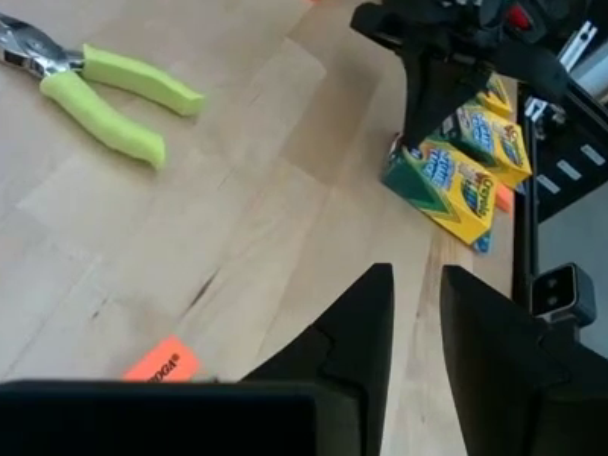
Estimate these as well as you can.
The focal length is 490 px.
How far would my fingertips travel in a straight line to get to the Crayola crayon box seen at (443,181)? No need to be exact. 0.31 m from the fingertips.
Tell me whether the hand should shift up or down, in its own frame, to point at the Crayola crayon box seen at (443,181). It's down in the gripper's frame.
